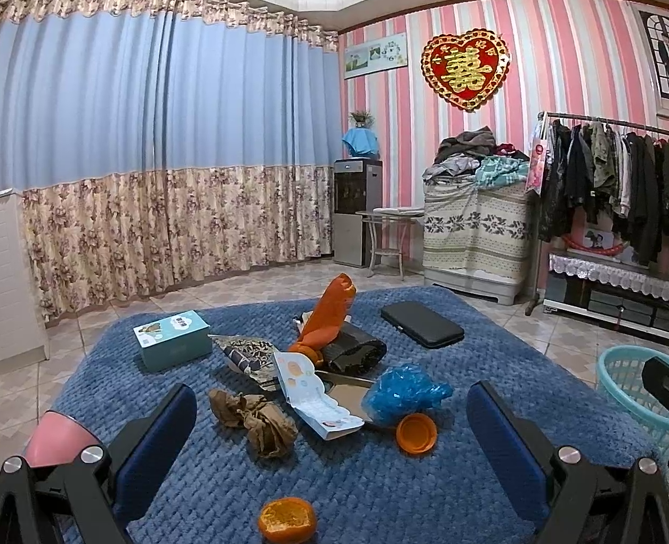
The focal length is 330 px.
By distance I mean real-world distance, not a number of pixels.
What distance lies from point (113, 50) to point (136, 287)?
1860 mm

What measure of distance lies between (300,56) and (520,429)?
11.537 feet

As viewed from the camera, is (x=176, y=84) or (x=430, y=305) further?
(x=176, y=84)

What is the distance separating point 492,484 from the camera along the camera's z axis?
8.82 inches

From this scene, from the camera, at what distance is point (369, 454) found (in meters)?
0.276

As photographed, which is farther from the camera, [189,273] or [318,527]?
[189,273]

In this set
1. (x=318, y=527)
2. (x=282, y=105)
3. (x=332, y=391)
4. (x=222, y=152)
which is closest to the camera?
(x=318, y=527)

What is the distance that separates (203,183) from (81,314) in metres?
1.398

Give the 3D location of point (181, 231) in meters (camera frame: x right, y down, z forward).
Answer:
(-1.197, -0.331, 2.385)

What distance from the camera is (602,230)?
179.1 cm

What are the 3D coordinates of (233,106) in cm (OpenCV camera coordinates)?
(-84.4, -141.4, 245.1)

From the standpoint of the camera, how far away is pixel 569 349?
4.592ft

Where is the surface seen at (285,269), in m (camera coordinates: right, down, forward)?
(-0.448, -0.025, 3.034)

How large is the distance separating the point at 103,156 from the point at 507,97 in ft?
10.057

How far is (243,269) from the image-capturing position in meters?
2.867

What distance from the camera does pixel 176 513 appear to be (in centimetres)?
19.5

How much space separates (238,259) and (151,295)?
0.843 meters

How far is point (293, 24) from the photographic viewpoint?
263.0cm

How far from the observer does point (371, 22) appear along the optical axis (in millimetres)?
2745

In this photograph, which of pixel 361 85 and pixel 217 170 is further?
pixel 361 85

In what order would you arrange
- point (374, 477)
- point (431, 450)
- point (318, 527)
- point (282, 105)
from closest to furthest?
point (318, 527)
point (374, 477)
point (431, 450)
point (282, 105)

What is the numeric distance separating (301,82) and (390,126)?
96.8 cm

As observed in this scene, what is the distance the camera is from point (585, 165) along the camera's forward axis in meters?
1.503
